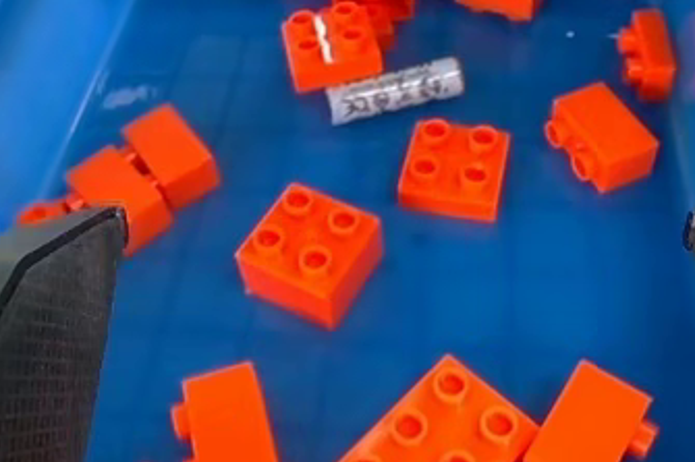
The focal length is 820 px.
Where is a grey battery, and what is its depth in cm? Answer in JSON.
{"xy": [430, 81], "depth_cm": 26.1}
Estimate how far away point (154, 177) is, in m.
0.245
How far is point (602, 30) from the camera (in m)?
0.286
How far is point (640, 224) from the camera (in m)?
0.233
